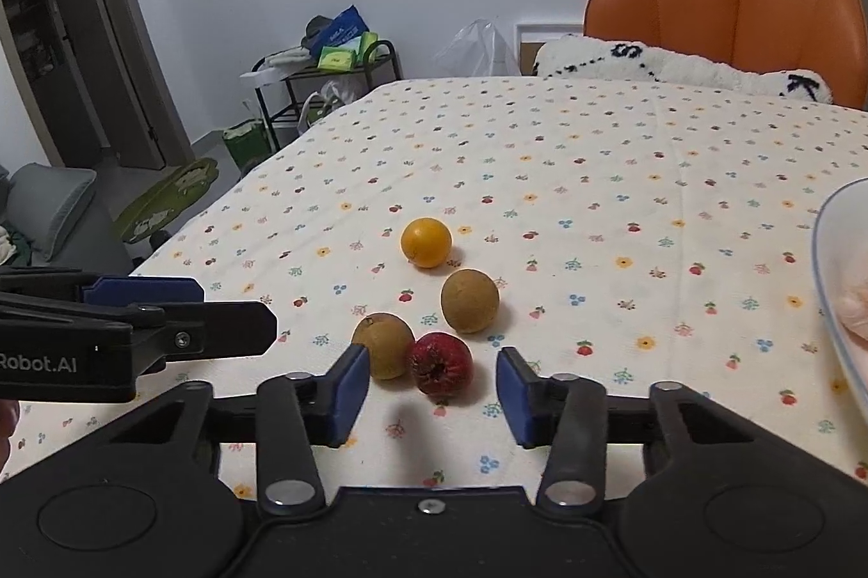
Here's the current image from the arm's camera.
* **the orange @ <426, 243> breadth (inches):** 1.0
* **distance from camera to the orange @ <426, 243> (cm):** 23.3
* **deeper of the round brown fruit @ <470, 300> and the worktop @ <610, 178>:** worktop
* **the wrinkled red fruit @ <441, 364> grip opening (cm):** 2.3
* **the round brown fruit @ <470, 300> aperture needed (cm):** 2.4
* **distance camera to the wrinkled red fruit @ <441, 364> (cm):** 17.1
